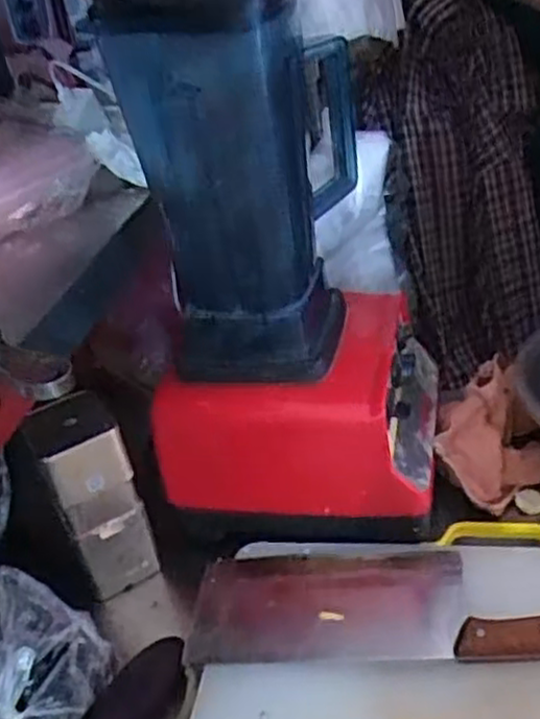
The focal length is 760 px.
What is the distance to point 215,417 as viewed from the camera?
580 millimetres

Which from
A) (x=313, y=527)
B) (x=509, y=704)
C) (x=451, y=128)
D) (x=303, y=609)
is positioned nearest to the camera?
(x=509, y=704)

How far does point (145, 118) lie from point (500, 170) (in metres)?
0.665

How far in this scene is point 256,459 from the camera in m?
0.603

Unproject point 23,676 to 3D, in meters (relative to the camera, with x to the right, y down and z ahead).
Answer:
(-0.168, 0.216, 0.535)

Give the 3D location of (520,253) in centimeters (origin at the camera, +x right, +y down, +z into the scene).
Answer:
(36.4, -15.5, 108.6)

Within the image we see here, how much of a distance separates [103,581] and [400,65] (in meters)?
0.769

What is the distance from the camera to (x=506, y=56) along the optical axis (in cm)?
98.0

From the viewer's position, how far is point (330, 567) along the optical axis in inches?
24.23

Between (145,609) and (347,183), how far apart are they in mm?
409

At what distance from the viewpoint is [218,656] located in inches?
22.24

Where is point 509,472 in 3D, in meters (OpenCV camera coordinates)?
(0.215, 0.101, 0.683)

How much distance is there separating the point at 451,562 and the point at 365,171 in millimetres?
364

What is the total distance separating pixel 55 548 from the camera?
692 mm

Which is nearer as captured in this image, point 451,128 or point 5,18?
point 5,18

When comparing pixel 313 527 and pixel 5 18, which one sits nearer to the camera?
pixel 313 527

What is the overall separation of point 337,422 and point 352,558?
0.119 metres

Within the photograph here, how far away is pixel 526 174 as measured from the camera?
1096 millimetres

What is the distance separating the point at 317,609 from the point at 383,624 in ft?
0.168

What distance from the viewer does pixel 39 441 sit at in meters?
0.614

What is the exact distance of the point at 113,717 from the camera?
0.527 metres

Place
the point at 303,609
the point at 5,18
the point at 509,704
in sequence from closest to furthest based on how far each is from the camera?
1. the point at 509,704
2. the point at 303,609
3. the point at 5,18

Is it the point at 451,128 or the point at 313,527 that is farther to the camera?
the point at 451,128
